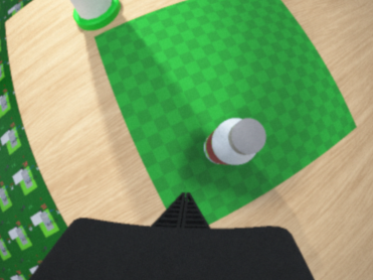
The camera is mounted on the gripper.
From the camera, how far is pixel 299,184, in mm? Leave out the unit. 297
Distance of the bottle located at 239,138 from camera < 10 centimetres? no
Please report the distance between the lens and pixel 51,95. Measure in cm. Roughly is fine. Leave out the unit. 30
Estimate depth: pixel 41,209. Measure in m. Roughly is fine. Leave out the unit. 0.88
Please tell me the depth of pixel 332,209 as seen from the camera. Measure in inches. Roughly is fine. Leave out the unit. 12
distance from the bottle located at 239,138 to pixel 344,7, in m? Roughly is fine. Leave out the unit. 0.50
